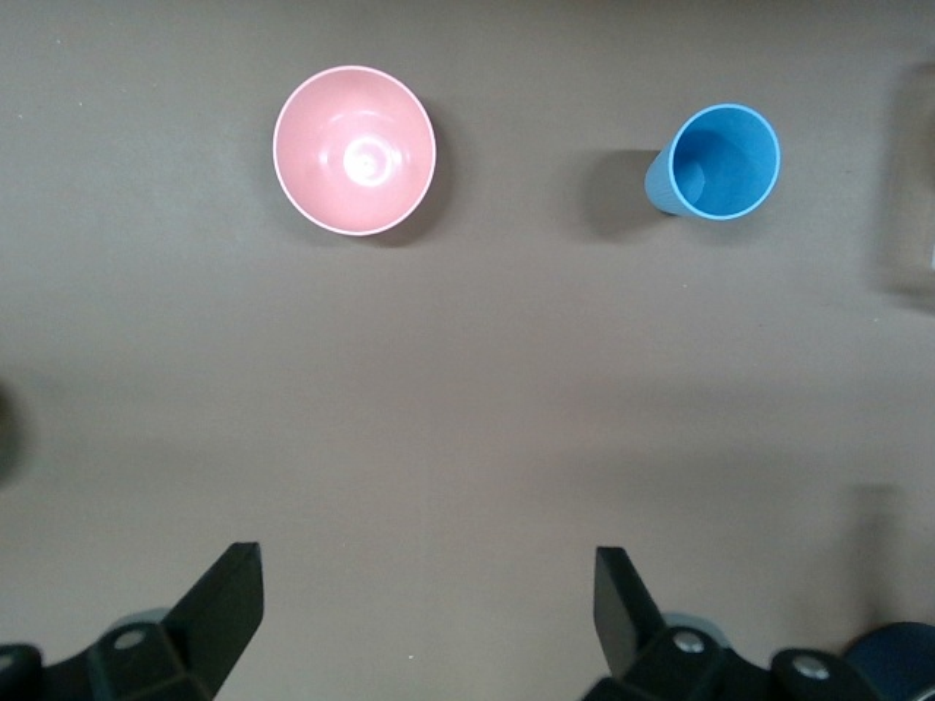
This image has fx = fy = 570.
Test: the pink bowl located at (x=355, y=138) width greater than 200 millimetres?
no

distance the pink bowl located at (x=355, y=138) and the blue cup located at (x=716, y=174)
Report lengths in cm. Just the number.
32.5

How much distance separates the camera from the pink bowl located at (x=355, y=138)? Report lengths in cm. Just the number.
51.1

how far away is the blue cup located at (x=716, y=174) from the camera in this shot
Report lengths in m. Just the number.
0.499

